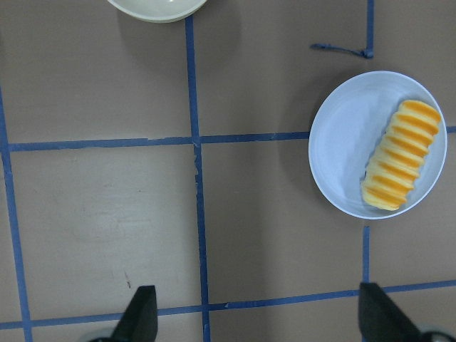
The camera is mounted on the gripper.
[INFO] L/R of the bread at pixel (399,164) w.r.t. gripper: right
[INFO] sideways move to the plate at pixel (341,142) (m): 0.143 to the right
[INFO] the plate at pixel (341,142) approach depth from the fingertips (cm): 31.6
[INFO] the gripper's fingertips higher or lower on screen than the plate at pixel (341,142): lower
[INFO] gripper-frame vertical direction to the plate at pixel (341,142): up
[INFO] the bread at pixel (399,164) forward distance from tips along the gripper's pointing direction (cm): 28.4
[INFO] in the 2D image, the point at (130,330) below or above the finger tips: below
